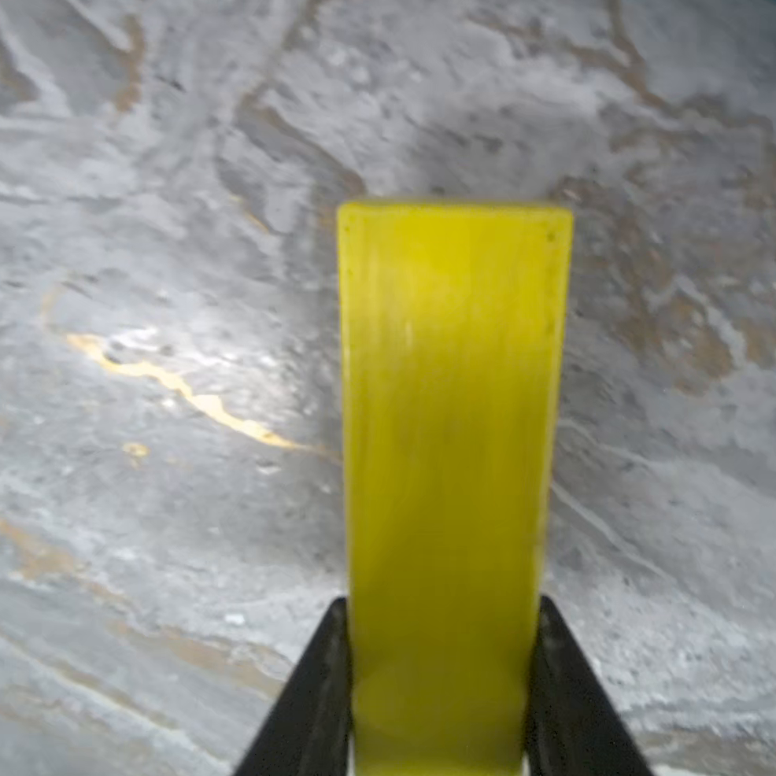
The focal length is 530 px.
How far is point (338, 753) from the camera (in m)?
0.079
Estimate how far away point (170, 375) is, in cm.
10.1
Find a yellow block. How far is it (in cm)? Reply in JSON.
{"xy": [451, 273], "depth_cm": 6.9}
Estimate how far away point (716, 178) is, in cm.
9.6
